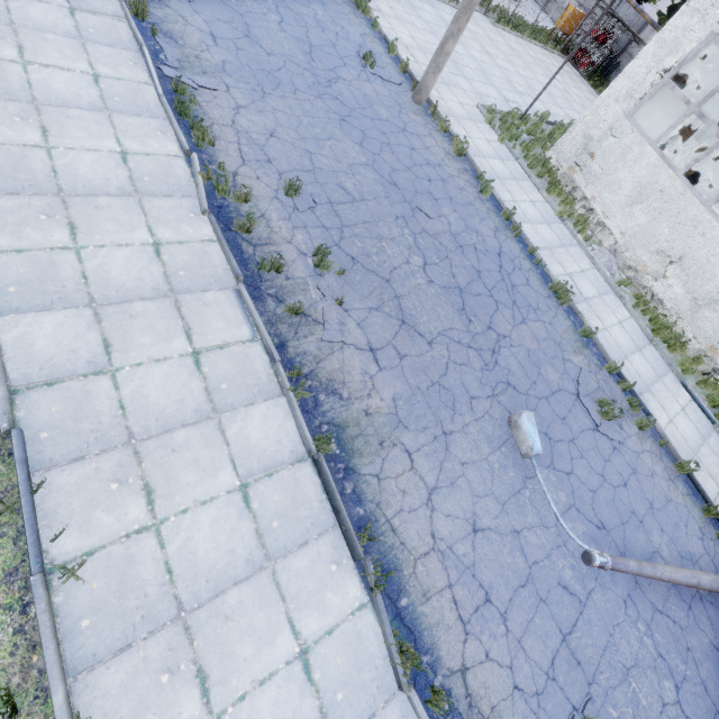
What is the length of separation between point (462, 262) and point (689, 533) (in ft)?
26.3

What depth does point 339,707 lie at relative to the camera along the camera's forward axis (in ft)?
13.4

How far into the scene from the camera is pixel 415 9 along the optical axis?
1656 cm

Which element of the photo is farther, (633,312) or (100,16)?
(633,312)

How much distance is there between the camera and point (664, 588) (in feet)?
23.0

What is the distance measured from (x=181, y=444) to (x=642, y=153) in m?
16.0

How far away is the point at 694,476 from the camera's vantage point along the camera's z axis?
8.92 metres

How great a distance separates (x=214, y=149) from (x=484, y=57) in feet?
58.1

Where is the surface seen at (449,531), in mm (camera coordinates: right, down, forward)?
(1411, 2691, 5609)

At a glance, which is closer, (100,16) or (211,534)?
(211,534)

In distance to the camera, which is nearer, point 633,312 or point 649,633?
point 649,633

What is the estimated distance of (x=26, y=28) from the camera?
647 centimetres

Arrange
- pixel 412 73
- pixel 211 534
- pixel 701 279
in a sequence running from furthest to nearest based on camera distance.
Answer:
pixel 412 73, pixel 701 279, pixel 211 534

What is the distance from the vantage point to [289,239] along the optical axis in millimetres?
6918

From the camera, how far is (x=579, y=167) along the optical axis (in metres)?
13.5

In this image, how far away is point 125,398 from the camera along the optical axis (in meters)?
4.54

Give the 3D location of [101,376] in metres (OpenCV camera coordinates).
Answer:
(-3.25, 0.22, 4.54)

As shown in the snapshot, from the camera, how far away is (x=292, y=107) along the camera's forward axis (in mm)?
8938

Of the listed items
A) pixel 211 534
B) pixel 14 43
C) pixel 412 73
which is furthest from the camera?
pixel 412 73

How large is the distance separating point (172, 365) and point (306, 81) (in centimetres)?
908

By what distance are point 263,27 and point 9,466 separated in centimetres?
1221

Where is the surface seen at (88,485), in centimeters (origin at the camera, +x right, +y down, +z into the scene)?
(-302, 141, 400)

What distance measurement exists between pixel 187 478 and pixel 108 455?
2.97ft
